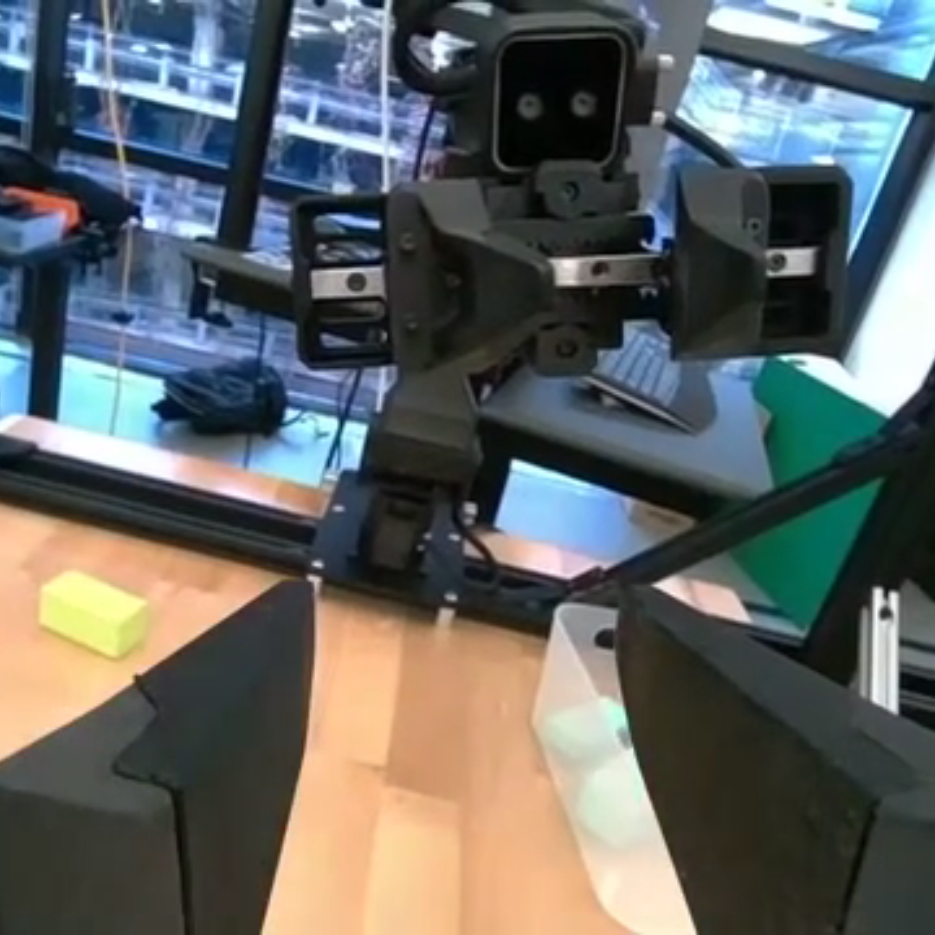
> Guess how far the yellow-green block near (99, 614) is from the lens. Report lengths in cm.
53.2
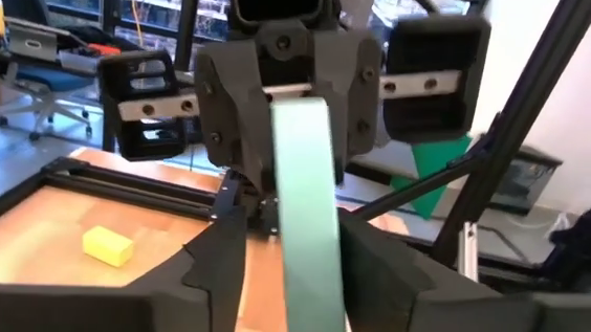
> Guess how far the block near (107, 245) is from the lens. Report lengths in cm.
46.5
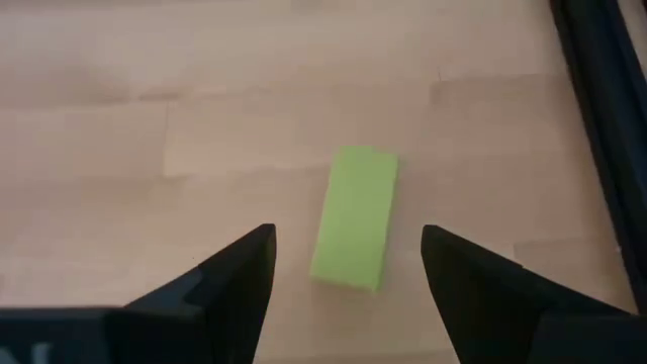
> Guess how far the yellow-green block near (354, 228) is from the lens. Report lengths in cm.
13.9
